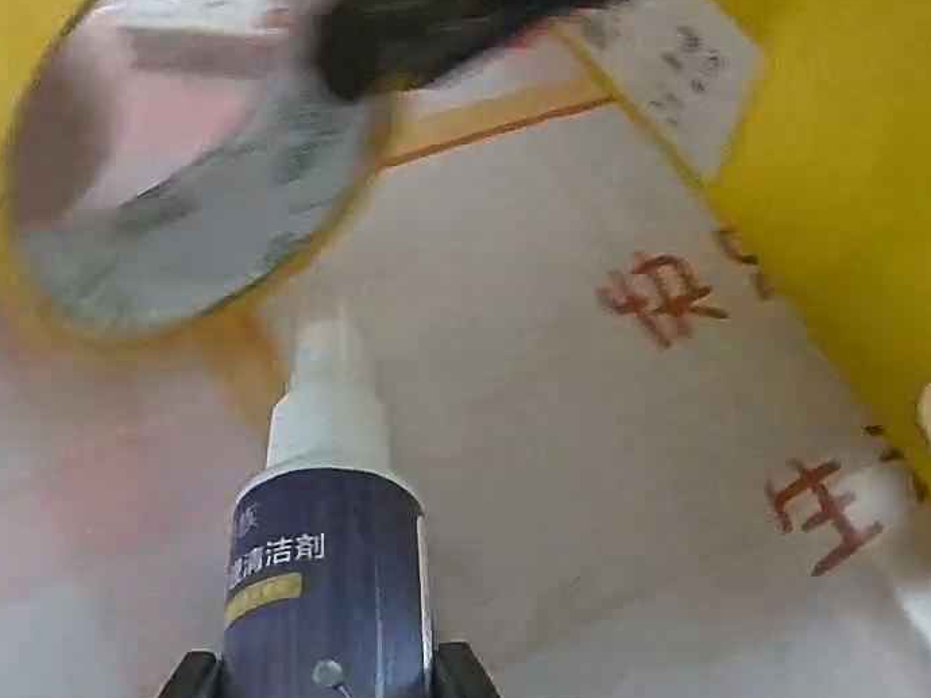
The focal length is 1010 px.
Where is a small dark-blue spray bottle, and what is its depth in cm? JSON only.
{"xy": [324, 646], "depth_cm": 12.2}
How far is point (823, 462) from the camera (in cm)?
21.0
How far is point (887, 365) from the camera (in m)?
0.207
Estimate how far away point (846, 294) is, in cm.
21.4
